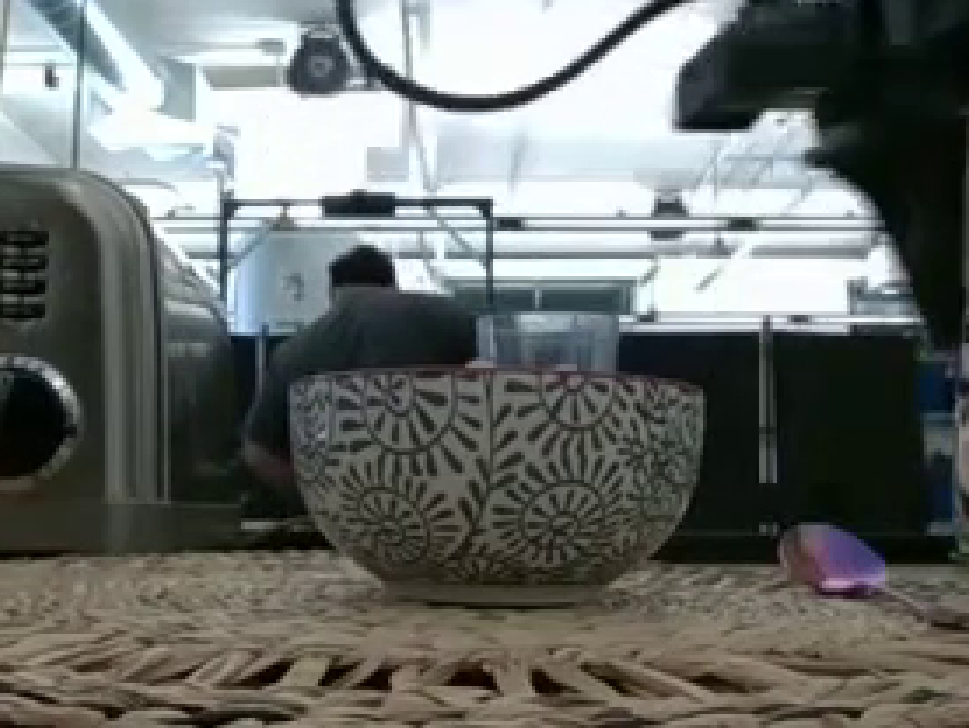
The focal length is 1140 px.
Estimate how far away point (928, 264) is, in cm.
33.3
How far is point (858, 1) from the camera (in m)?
0.37
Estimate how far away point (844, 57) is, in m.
0.31
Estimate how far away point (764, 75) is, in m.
0.31
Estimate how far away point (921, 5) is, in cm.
33.4
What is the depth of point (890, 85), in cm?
32.5
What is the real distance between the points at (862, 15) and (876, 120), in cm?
7.0
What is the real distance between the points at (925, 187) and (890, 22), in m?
0.06
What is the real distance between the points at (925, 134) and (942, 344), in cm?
6.4
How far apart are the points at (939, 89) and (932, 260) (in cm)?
5.5
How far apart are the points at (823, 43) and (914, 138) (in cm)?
3.7
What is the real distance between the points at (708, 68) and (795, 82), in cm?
2.4
